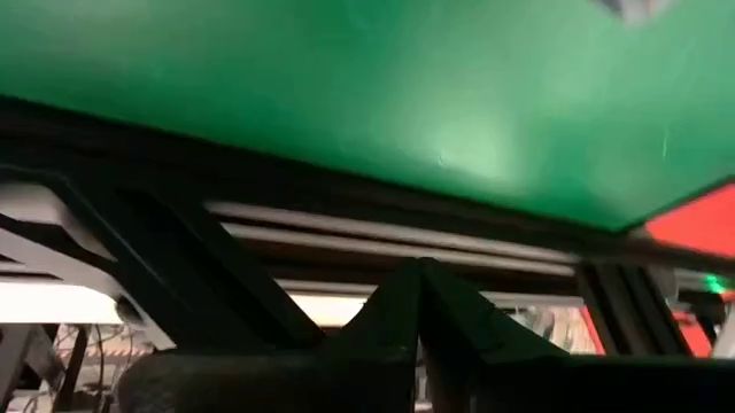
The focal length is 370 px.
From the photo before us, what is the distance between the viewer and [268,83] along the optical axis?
3.86 inches

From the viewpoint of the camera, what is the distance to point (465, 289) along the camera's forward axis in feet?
0.268

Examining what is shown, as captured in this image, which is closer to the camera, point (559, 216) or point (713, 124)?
point (713, 124)

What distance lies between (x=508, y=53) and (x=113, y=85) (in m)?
0.102

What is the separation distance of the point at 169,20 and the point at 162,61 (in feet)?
0.039

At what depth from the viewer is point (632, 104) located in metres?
0.122

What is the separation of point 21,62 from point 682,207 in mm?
272

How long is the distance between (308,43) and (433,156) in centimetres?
6.2

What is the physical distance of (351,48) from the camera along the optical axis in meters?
0.092

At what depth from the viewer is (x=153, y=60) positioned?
0.288 ft

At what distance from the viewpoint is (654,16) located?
0.094 m

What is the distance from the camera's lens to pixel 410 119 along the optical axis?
116 mm

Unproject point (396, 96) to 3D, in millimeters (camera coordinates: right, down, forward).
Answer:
(8, -33, 108)

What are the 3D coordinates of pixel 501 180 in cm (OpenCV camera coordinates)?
(5.4, -1.2, 15.3)

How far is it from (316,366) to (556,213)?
0.581ft

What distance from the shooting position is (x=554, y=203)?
17.6cm

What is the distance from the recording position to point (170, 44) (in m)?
0.085

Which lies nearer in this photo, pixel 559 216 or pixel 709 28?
pixel 709 28

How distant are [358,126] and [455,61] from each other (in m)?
0.034

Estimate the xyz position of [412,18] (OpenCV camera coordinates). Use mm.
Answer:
(10, -45, 87)

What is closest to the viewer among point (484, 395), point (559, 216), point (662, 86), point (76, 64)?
point (484, 395)

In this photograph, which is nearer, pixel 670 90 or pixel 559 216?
pixel 670 90

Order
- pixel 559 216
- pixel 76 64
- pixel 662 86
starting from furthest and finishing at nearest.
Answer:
pixel 559 216 > pixel 662 86 > pixel 76 64
